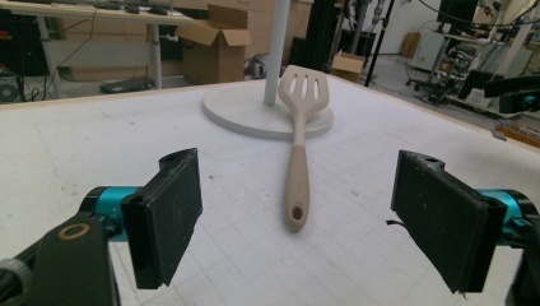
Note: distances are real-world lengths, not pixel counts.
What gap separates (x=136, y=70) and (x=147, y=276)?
2530mm

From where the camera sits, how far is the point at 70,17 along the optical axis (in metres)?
1.170

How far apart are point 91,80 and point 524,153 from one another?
258.6 centimetres

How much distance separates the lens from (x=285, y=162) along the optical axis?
318mm

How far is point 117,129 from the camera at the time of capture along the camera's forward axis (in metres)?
0.331

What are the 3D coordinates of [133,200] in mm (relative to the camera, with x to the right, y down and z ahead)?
(-34, 12, 67)

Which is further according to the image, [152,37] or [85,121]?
[152,37]

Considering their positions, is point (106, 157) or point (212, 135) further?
point (212, 135)

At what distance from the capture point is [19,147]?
0.274 meters

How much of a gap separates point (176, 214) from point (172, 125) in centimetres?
30.0

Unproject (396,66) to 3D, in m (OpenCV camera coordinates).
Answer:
(1.871, -1.275, 4.073)

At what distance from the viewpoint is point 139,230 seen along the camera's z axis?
68 mm

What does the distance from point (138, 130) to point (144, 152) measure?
0.055m

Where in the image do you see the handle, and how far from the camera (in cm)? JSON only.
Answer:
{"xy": [296, 185], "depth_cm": 25.1}

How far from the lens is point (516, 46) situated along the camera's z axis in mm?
2927

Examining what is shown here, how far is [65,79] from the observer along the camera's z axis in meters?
2.132

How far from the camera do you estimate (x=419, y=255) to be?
22.0 cm

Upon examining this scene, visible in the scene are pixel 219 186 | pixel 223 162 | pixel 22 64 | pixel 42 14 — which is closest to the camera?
pixel 219 186
